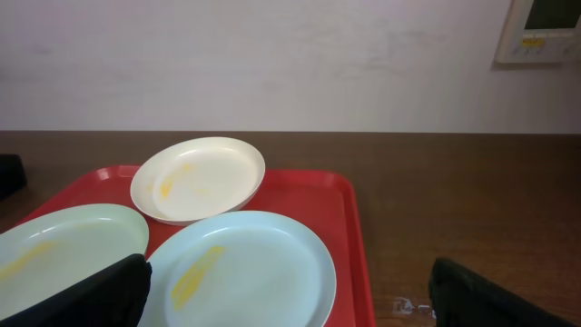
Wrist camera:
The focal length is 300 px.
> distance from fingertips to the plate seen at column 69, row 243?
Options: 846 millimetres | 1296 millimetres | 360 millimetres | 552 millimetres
360 millimetres
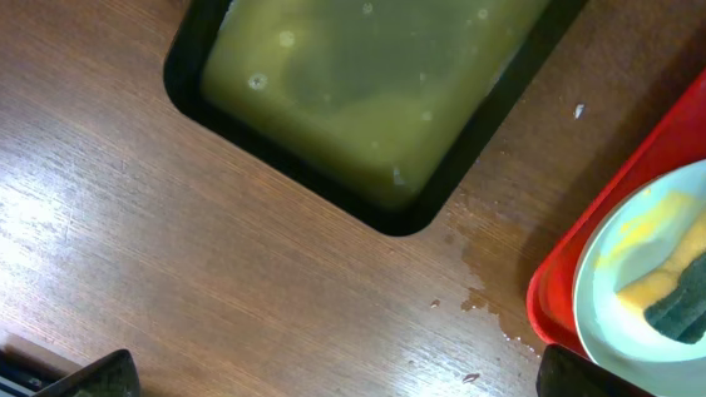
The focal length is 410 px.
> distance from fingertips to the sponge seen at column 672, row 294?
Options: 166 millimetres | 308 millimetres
308 millimetres
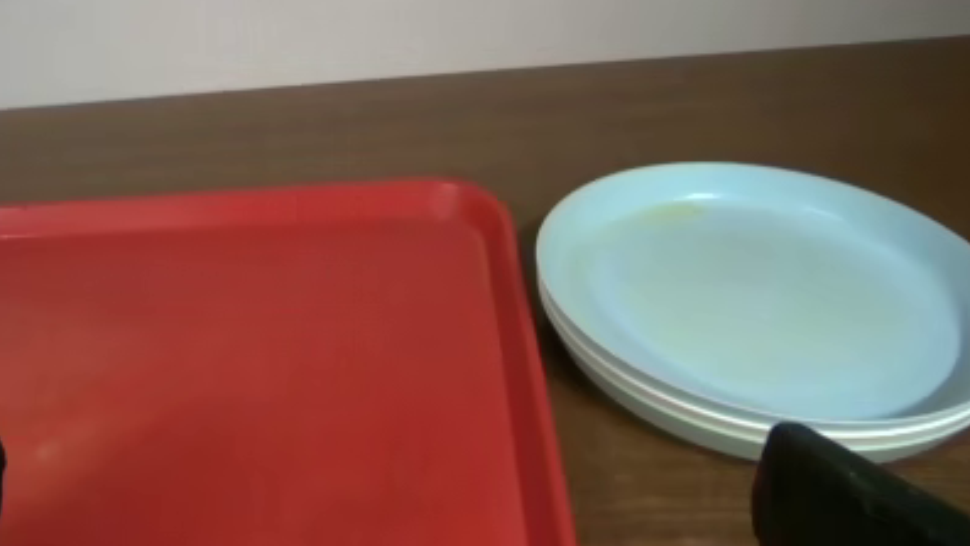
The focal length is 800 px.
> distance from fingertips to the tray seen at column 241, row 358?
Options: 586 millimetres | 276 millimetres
276 millimetres
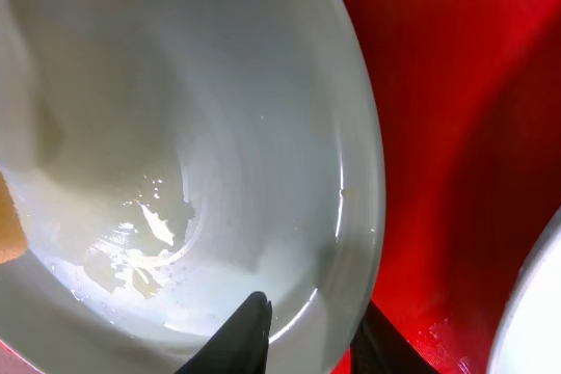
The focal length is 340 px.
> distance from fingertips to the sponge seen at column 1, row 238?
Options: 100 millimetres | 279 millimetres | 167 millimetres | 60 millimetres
100 millimetres
